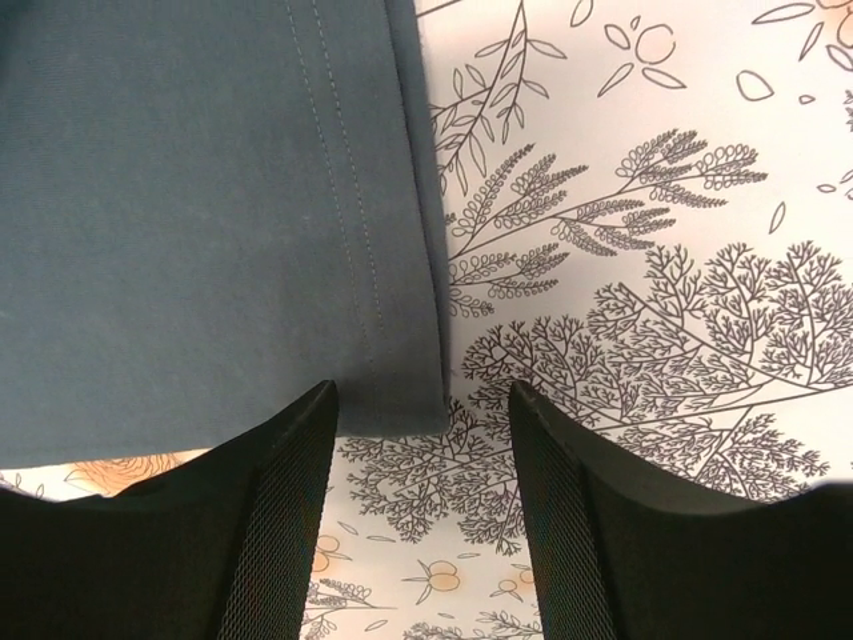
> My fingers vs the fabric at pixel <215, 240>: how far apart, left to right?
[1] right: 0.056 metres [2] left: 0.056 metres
2
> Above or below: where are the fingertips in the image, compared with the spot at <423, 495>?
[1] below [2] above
2
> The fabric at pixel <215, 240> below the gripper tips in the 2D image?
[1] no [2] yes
1
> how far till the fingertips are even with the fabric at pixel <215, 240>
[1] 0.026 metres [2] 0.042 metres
1
